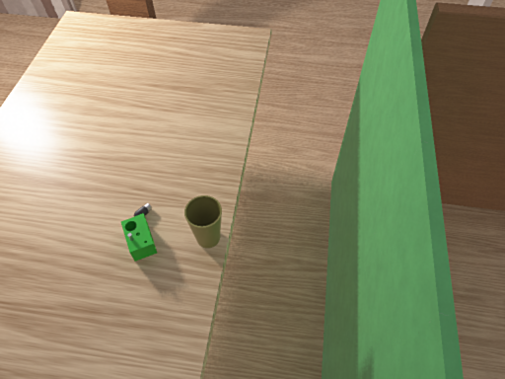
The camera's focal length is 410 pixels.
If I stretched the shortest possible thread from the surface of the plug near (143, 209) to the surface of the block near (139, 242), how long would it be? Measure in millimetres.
13
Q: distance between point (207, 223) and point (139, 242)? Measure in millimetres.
151
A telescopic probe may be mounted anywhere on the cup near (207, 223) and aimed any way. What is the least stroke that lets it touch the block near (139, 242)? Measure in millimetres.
84
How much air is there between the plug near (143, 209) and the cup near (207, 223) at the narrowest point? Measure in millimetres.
122
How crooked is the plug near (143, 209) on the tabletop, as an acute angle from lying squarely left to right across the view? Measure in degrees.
47
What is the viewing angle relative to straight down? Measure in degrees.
34
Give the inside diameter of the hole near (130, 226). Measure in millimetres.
25
